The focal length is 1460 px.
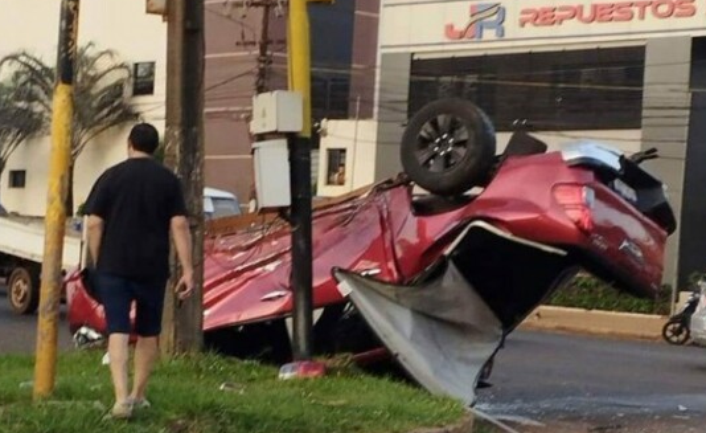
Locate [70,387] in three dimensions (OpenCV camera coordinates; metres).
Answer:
(-1.75, 1.06, 9.04)

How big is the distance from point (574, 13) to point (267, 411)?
26.9 m

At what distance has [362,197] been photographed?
39.0ft

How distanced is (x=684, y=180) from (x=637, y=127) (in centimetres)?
184

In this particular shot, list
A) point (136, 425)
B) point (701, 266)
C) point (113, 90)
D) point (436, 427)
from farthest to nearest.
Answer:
point (113, 90) > point (701, 266) > point (436, 427) > point (136, 425)

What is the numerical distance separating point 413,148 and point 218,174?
36.5 metres

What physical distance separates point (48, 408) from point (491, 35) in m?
29.2

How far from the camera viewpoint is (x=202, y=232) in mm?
11247

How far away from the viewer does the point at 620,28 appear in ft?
111

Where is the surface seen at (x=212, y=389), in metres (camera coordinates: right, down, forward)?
(-0.93, 1.14, 9.61)

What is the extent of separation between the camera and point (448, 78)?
37.4 meters

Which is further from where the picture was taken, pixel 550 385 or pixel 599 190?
pixel 550 385

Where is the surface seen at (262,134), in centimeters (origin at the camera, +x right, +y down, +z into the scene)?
(-69, -62, 1106)

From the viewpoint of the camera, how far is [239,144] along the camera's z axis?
4697 centimetres

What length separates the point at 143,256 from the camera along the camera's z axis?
8.22m

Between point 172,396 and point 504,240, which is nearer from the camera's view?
point 172,396

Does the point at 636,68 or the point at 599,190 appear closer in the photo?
the point at 599,190

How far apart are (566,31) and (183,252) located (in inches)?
1081

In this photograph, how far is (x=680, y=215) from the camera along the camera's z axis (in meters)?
32.6

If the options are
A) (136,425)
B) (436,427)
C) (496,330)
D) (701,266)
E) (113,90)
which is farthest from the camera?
(113,90)

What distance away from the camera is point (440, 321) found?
36.8ft

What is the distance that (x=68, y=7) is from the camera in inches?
341

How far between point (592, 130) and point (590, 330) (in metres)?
7.40
